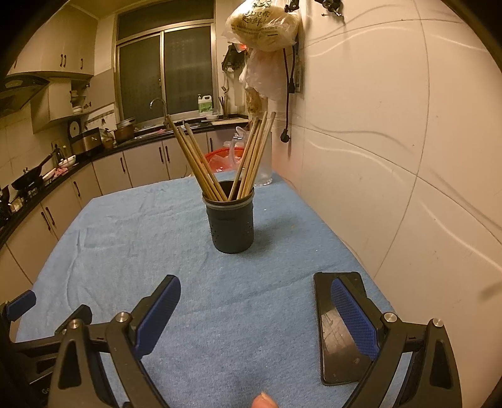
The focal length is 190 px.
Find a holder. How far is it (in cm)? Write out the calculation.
Position in the image: (232, 224)
Edges: (209, 225), (253, 219)
Span in the image = √((253 − 209)² + (225 − 219)²) = 44 px
True span ≈ 7.0 cm
Distance from the camera = focal length × true span ÷ span in the image = 190 × 7.0 ÷ 44 = 30.2 cm
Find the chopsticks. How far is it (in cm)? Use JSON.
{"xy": [200, 165], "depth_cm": 28.0}
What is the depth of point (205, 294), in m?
0.252
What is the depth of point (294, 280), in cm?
26.9
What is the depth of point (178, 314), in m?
0.222
